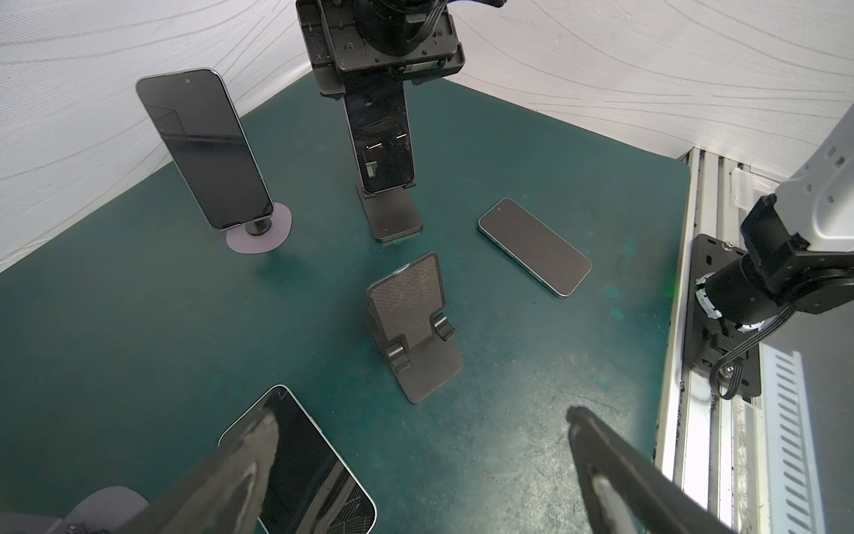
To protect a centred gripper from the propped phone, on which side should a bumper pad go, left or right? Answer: Left.
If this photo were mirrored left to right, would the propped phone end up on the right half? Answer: Yes.
